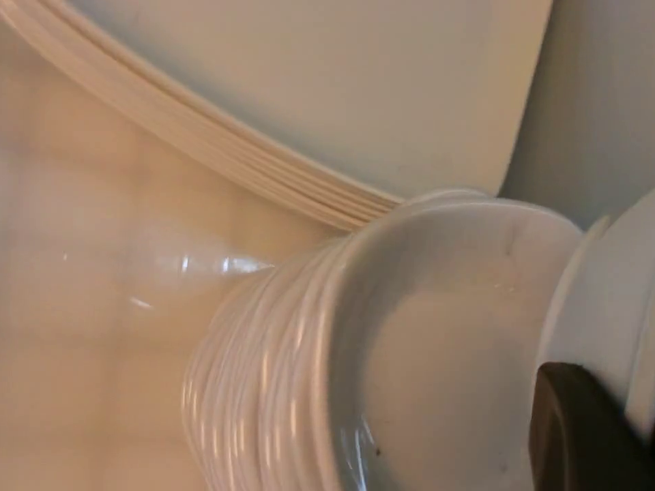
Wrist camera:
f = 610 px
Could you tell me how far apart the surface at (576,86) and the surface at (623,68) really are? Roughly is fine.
Roughly 27 mm.

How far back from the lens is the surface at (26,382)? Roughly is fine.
Roughly 249 mm.

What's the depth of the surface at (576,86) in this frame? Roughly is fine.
Roughly 325 mm.

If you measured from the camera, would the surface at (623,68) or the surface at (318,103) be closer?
The surface at (318,103).

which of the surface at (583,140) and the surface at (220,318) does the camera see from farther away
The surface at (583,140).

